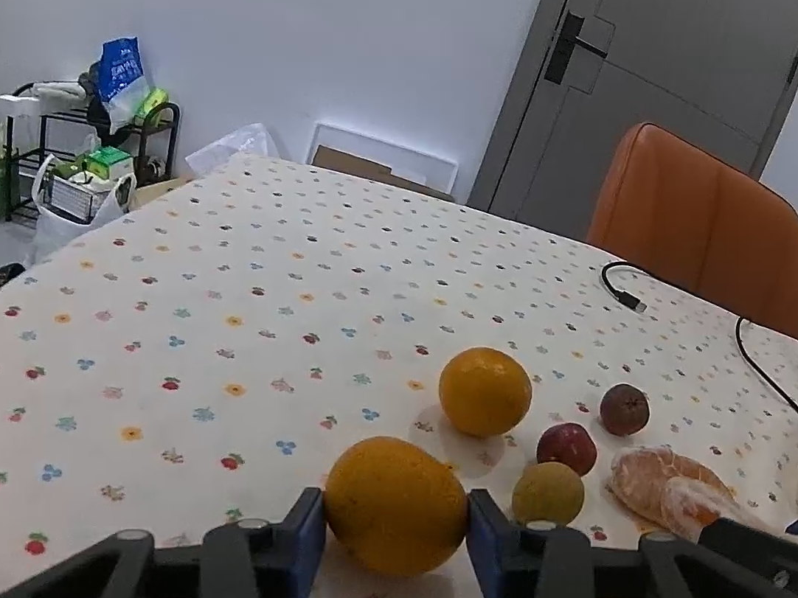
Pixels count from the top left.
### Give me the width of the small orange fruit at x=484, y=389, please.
~3.8 cm.

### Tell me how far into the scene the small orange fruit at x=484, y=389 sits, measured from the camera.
~21.5 cm.

